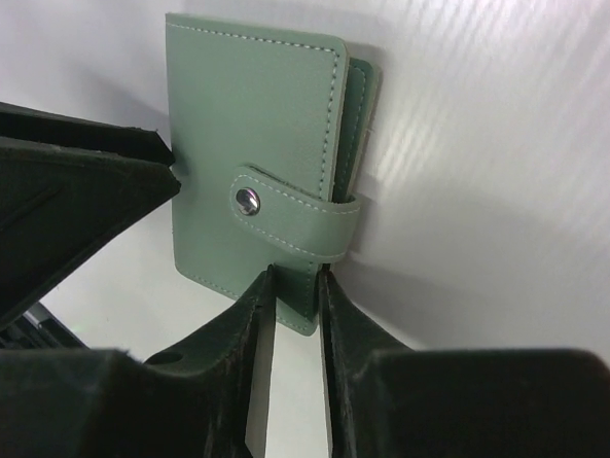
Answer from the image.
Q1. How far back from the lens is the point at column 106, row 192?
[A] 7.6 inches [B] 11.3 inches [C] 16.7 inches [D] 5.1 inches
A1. [D] 5.1 inches

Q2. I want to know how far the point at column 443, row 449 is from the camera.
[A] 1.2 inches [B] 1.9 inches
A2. [A] 1.2 inches

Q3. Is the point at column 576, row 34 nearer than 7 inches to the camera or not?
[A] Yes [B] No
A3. [A] Yes

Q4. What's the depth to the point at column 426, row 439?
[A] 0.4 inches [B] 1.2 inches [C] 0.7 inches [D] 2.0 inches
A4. [B] 1.2 inches

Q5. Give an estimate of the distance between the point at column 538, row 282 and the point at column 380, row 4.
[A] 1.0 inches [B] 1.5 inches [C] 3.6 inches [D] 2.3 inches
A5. [C] 3.6 inches

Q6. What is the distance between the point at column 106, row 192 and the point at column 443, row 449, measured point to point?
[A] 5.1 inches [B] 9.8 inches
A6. [A] 5.1 inches

